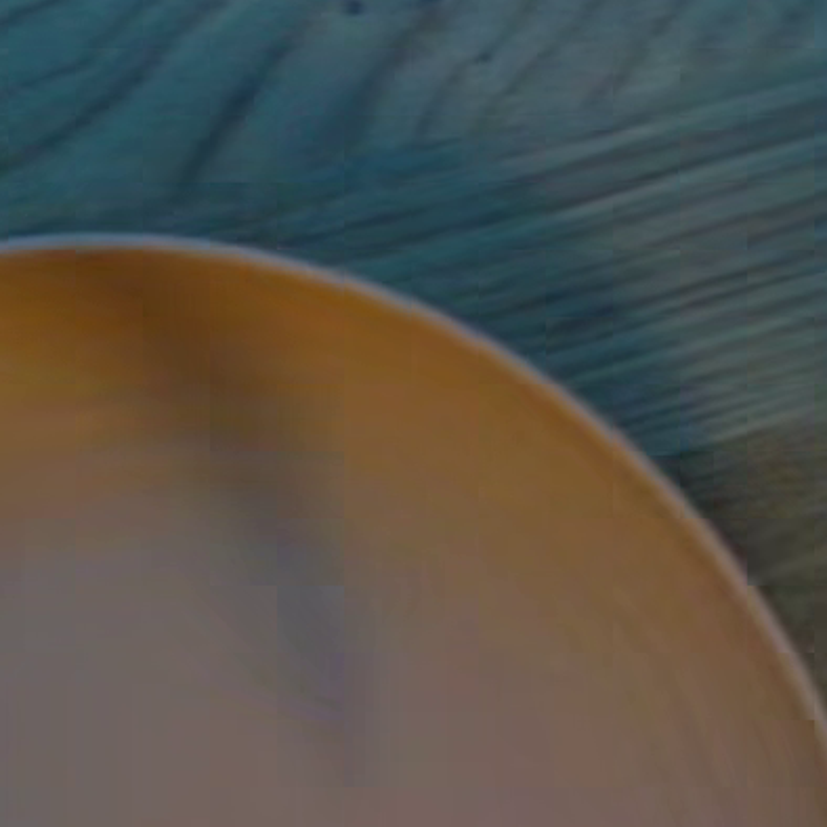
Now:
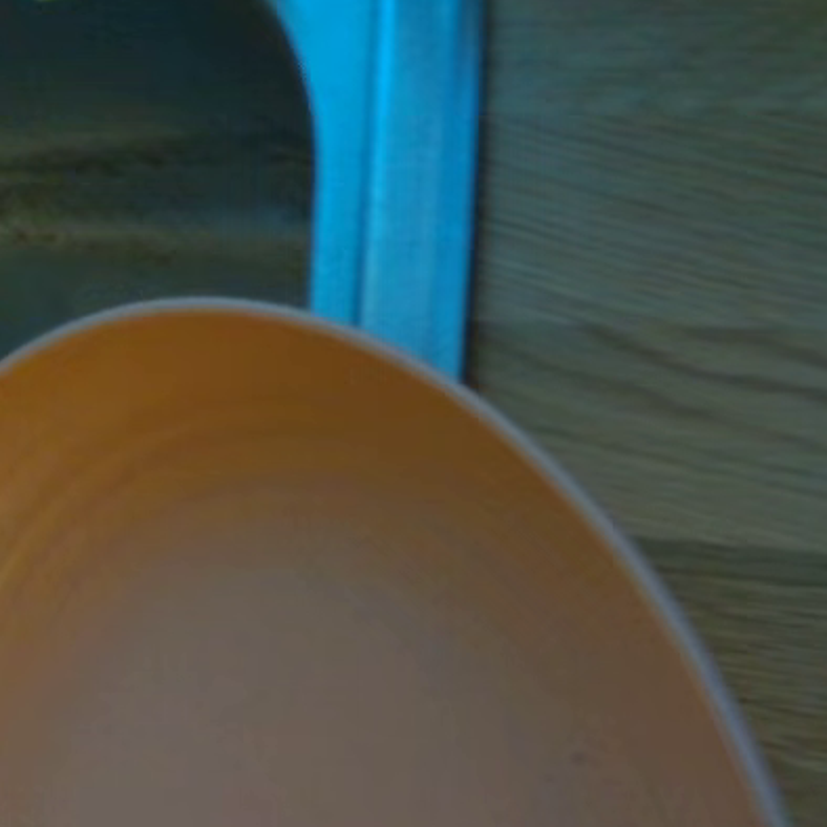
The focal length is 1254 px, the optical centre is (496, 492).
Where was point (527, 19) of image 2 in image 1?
out of view
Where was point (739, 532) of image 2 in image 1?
out of view
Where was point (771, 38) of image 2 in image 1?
out of view
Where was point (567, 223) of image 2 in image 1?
out of view
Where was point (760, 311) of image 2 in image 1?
out of view
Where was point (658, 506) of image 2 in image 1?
out of view
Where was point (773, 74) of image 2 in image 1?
out of view
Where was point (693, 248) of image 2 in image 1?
out of view
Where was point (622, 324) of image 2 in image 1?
out of view
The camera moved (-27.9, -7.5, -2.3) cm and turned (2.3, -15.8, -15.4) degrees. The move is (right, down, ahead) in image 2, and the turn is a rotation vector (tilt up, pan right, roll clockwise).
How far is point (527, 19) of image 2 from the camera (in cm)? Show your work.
Match in image 1: out of view, so can't triangulate
Depth by eye ≈ 32.1 cm
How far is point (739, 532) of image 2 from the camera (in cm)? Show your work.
Match in image 1: out of view, so can't triangulate
Depth by eye ≈ 29.3 cm
